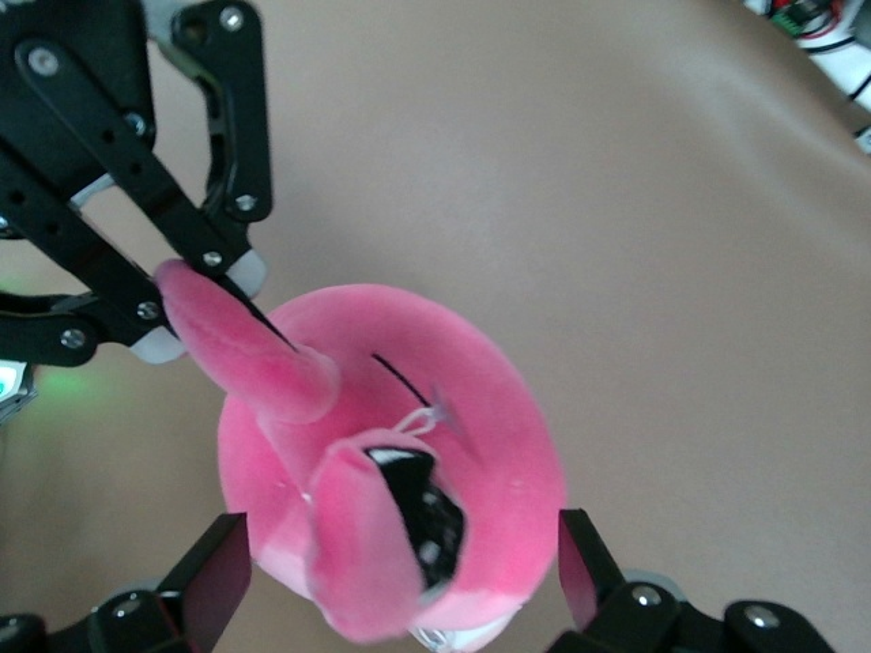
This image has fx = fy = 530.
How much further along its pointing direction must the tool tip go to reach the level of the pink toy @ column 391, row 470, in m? 0.008 m
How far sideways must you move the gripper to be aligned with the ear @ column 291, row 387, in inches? left by 1.5 in
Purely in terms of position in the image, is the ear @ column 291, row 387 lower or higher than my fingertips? higher
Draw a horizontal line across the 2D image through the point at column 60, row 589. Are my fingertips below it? no
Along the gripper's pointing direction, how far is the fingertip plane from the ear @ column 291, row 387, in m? 0.017 m
